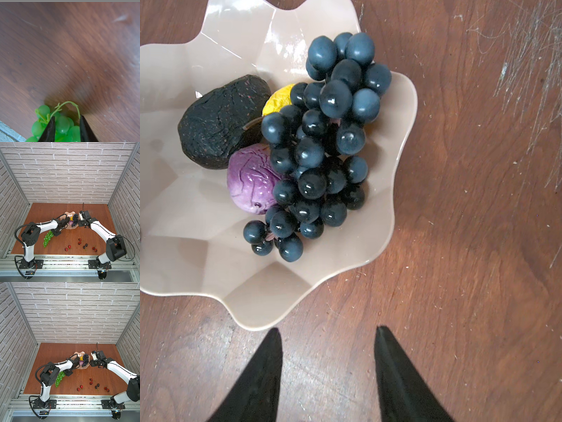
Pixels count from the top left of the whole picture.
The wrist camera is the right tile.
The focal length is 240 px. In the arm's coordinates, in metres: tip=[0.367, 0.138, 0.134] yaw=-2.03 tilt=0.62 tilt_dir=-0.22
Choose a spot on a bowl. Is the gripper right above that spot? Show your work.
Bowl: at (180, 256)
Where the gripper would land: (348, 284)
Error right in the image ≈ -0.138 m
Error up in the image ≈ 0.027 m
Image right, in the arm's axes = (cos(yaw), sin(yaw)) = (cos(-2.03), sin(-2.03)) = (-0.443, -0.896)
Image up, in the arm's axes = (-sin(yaw), cos(yaw)) = (0.896, -0.443)
Move = error right × image right + error up × image up = -0.138 × (-0.443, -0.896) + 0.027 × (0.896, -0.443) = (0.085, 0.112) m
Goal = tip + move = (0.367, 0.138) + (0.085, 0.112) = (0.452, 0.250) m
Length of the move = √(0.085² + 0.112²) = 0.141 m
Lined up (within 0.02 m)? 0.141 ≥ 0.02, so no
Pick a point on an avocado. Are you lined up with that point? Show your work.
Avocado: at (220, 120)
Where the gripper would land: (348, 284)
Error right in the image ≈ -0.096 m
Error up in the image ≈ 0.127 m
Image right, in the arm's axes = (cos(yaw), sin(yaw)) = (cos(-2.03), sin(-2.03)) = (-0.443, -0.896)
Image up, in the arm's axes = (-sin(yaw), cos(yaw)) = (0.896, -0.443)
Move = error right × image right + error up × image up = -0.096 × (-0.443, -0.896) + 0.127 × (0.896, -0.443) = (0.156, 0.030) m
Goal = tip + move = (0.367, 0.138) + (0.156, 0.030) = (0.523, 0.168) m
Length of the move = √(0.156² + 0.030²) = 0.159 m
Lined up (within 0.02 m)? 0.159 ≥ 0.02, so no
